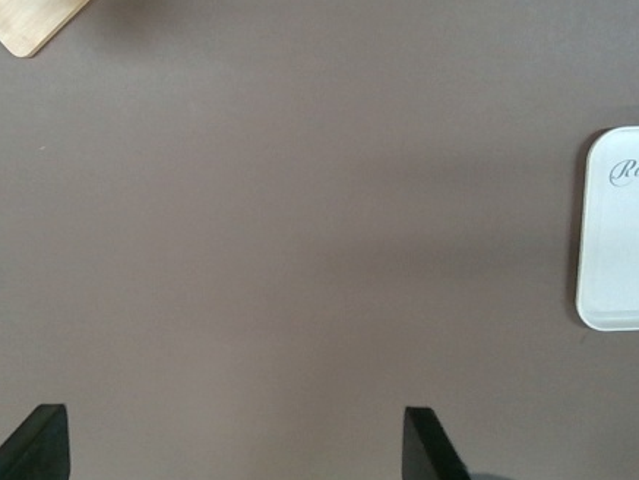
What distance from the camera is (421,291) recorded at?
2.077 ft

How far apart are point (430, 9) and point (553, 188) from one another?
22.6 cm

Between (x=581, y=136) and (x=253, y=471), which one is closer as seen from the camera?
(x=581, y=136)

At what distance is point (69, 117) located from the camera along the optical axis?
0.56 m

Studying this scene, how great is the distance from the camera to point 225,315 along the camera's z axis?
626 mm

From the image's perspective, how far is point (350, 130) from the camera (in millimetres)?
586

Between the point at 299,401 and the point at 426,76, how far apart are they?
38.2cm

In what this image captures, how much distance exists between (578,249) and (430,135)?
205mm

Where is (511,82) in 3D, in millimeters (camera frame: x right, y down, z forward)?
(193, -159, 585)

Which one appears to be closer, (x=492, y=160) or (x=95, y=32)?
(x=95, y=32)

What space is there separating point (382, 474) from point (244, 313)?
0.846 feet

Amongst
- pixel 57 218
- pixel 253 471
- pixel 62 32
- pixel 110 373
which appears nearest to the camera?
pixel 62 32

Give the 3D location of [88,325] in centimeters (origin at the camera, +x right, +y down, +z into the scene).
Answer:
(-25.9, 9.6, 61.8)

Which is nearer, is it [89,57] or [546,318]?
[89,57]

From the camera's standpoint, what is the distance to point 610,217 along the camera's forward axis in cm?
62.3

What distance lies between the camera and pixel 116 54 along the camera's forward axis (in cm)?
55.2

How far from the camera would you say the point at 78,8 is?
53.1cm

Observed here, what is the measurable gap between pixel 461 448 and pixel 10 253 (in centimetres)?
55.9

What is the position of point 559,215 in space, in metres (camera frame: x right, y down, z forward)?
(0.253, -0.026, 0.622)

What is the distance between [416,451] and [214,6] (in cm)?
51.1

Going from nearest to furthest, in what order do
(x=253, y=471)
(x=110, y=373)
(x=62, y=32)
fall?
(x=62, y=32) → (x=110, y=373) → (x=253, y=471)

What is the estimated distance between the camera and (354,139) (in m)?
0.59

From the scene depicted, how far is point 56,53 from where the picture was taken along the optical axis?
0.55 meters
